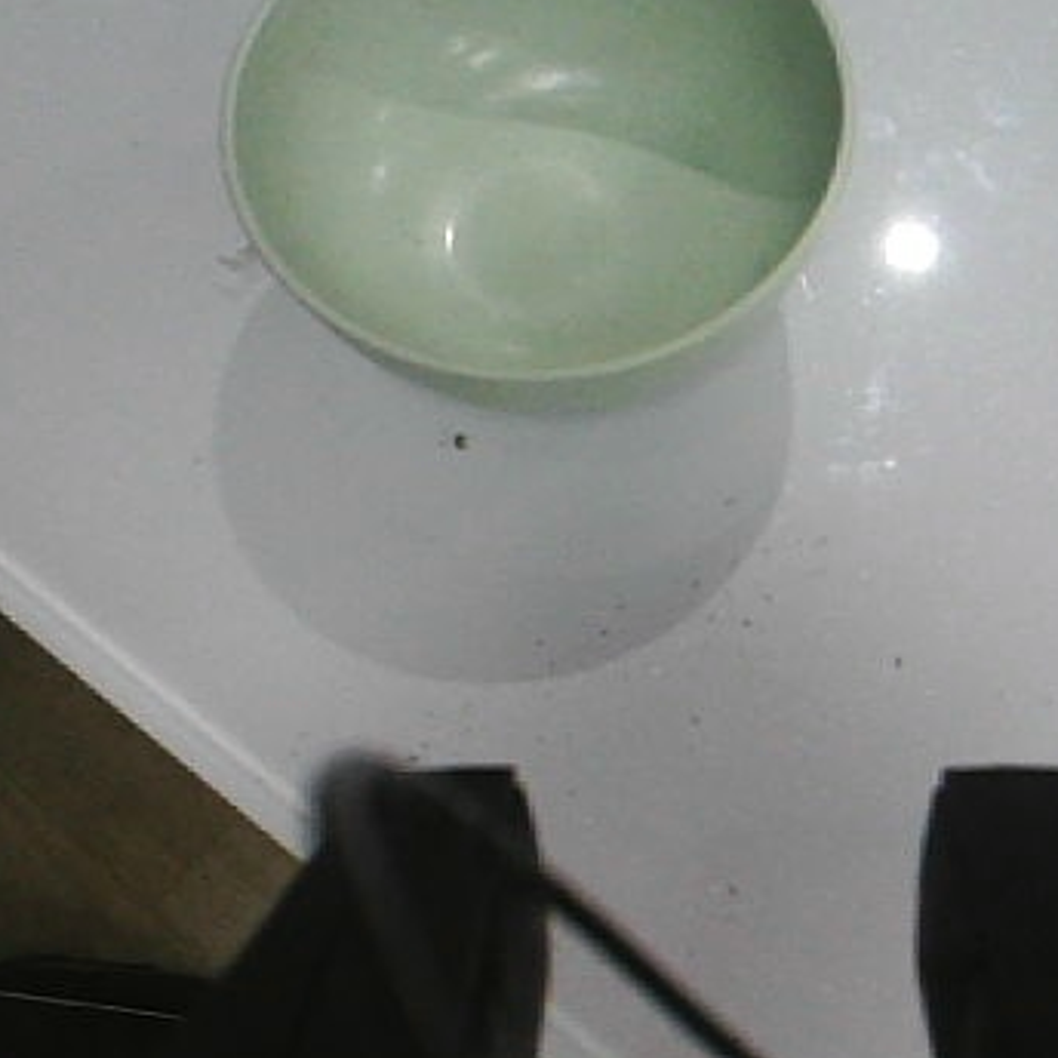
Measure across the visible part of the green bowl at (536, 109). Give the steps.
Physical span: about 12.8 cm
Edges: (226, 124), (844, 124)
Span in pixels = 844 - 226 = 618 px
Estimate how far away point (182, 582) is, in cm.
34.2
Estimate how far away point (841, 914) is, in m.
0.313
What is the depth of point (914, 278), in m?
0.374
